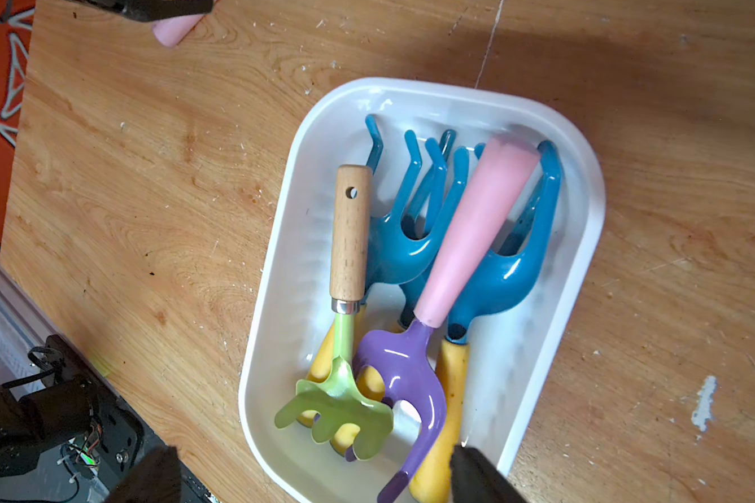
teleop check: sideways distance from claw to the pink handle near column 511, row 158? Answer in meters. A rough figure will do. 0.09 meters to the right.
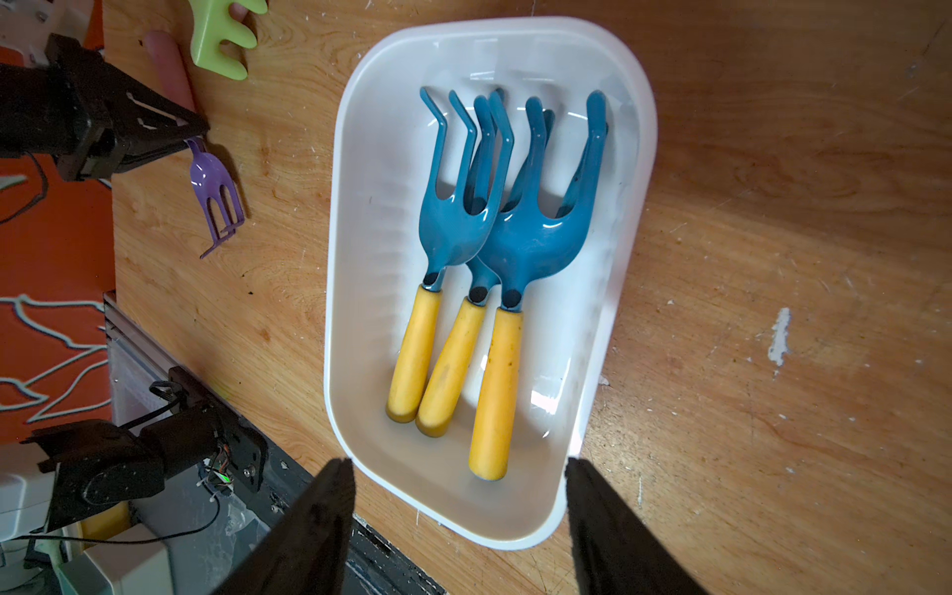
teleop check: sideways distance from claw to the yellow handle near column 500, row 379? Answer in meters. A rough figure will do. 0.02 meters to the right.
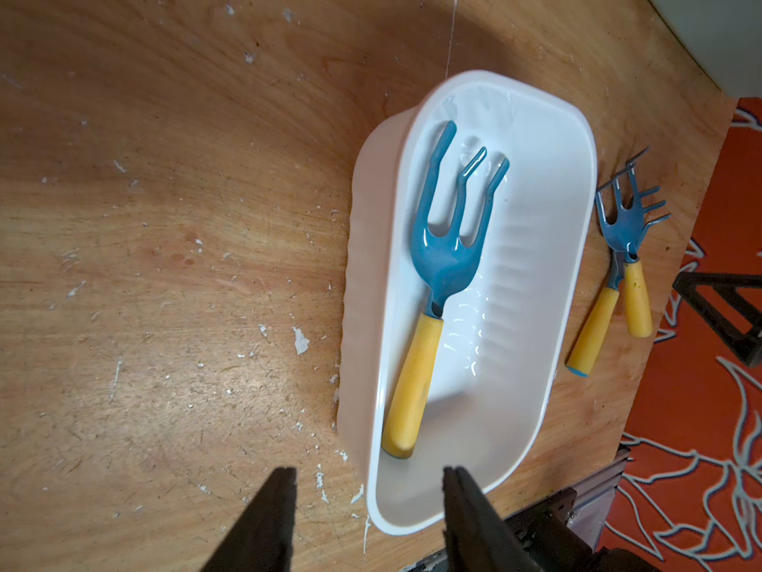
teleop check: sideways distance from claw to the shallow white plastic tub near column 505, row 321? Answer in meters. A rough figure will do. 0.12 meters to the right.
